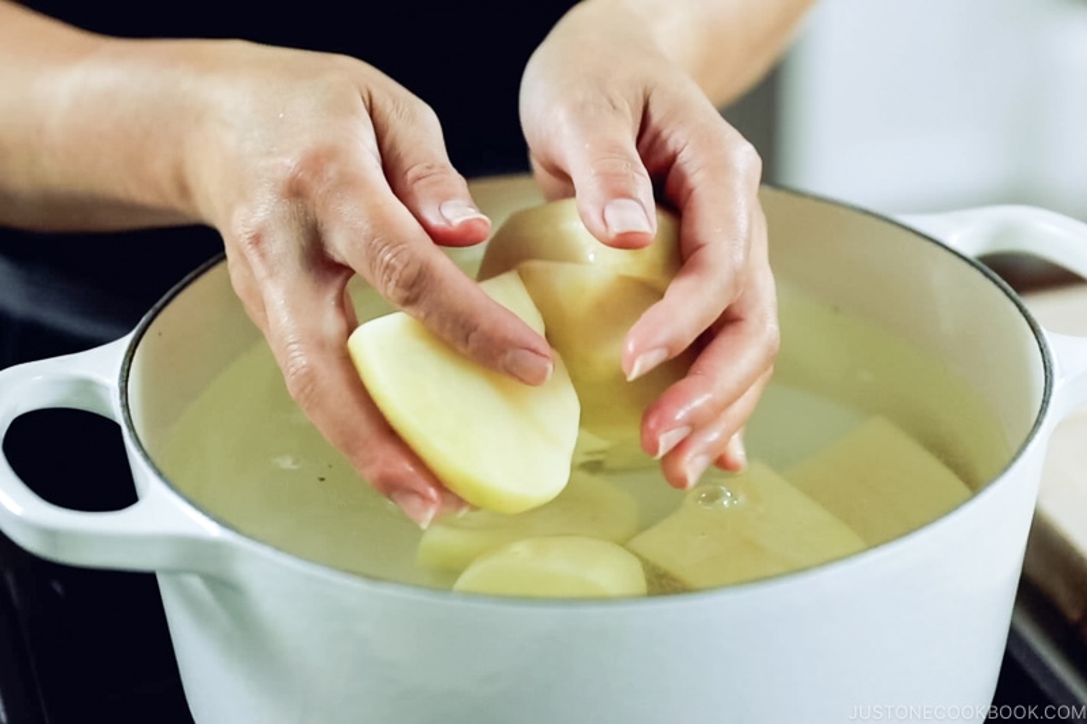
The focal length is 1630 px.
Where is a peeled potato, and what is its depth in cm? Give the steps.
Location: (473, 408)
Edges: (364, 323), (565, 484)
Span in the image = √((565 - 364)² + (484 - 323)²) = 258 px
True span ≈ 8.0 cm
Distance from the camera = focal length · true span / span in the image = 1630 · 8.0 / 258 = 50.5 cm
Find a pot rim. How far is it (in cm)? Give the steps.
Location: (601, 605)
Edges: (159, 482), (1036, 435)
Span in the image = √((1036 - 159)² + (482 - 435)²) = 878 px
True span ≈ 23.4 cm
Distance from the camera = focal length · true span / span in the image = 1630 · 23.4 / 878 = 43.4 cm
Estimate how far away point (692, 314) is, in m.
0.53
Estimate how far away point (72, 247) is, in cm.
75.4
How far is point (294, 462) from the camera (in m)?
0.60
